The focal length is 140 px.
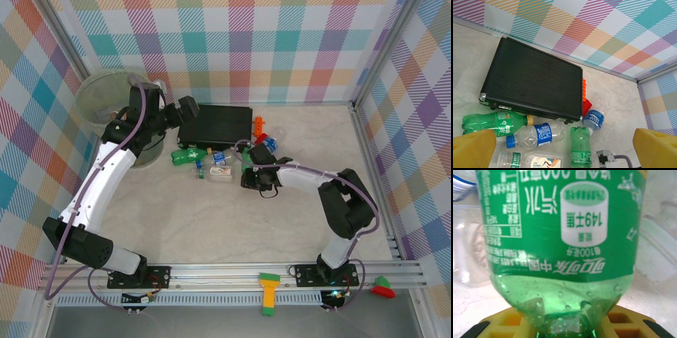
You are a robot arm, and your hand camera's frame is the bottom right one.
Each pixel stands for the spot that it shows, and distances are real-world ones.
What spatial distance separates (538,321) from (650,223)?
0.10m

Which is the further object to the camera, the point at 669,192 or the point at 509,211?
the point at 669,192

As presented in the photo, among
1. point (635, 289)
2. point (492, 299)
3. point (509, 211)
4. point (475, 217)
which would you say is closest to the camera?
point (509, 211)

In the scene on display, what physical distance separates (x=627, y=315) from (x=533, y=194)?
68mm

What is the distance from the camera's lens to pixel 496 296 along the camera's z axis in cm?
16.6

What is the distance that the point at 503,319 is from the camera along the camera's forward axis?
0.07 m

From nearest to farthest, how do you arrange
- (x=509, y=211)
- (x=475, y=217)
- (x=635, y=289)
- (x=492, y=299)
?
1. (x=509, y=211)
2. (x=475, y=217)
3. (x=635, y=289)
4. (x=492, y=299)

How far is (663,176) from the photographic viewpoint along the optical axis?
9.1cm

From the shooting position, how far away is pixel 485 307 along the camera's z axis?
17.6cm

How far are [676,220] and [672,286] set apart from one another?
1.81 inches

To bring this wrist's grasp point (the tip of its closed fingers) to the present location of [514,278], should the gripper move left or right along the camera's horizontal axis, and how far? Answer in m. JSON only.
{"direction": "left", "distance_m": 0.022}

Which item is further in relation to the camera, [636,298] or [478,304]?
[478,304]

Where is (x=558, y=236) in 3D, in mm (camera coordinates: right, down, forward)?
(-2, -7, 51)

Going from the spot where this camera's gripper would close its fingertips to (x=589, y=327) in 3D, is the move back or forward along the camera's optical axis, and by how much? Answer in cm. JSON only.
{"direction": "back", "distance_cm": 3.5}

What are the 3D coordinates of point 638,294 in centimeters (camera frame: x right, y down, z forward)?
(5.9, 3.1, 10.7)

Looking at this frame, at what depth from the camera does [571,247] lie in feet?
0.17

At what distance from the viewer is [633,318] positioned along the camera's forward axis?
6.3 cm

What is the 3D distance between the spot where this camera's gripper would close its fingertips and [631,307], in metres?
0.06

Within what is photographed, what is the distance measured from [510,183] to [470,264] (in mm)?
67

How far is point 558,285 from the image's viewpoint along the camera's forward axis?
0.06 metres

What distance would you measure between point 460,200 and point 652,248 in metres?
0.18

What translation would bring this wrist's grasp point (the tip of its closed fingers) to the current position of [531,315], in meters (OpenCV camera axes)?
(-0.015, -0.009, -0.034)

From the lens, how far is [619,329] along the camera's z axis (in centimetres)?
5.7

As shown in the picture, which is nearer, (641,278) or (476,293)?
(641,278)

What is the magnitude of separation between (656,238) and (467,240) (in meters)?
0.13

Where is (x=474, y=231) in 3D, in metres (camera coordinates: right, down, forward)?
(-0.057, -0.015, 0.087)

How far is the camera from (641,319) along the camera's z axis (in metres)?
0.06
